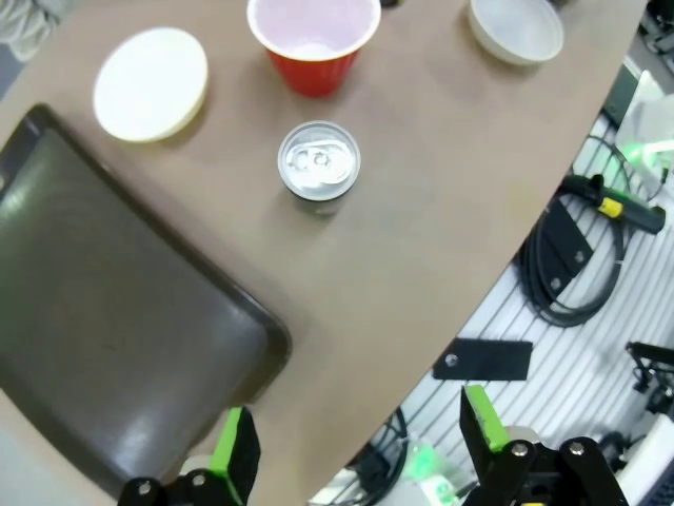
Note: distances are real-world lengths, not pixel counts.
Find the distance between pixel column 509, row 402 and pixel column 324, row 361.
About 34.6 cm
Say how far pixel column 123, row 129 is from pixel column 626, row 371.
About 81.9 cm
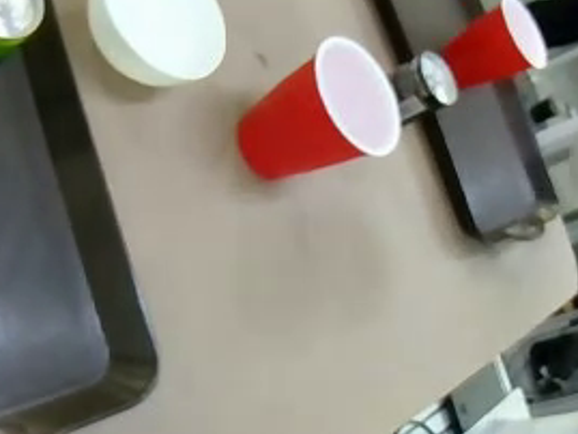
Find the distance between pixel column 284, row 351 and pixel column 400, row 411.
About 17.1 cm
Say how far pixel column 228, row 179 is from pixel column 340, row 256.
About 16.4 cm
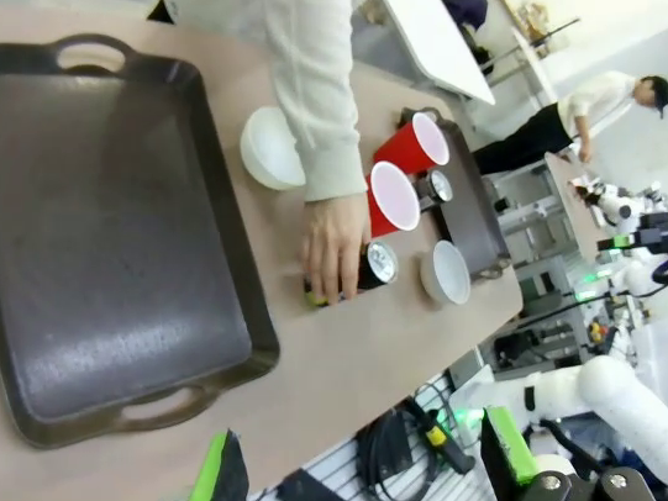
Find the distance between pixel column 426, row 136 and pixel column 21, row 51.
About 61.9 cm
Say how far pixel column 262, row 64 is from pixel column 31, row 17.
About 40.2 cm
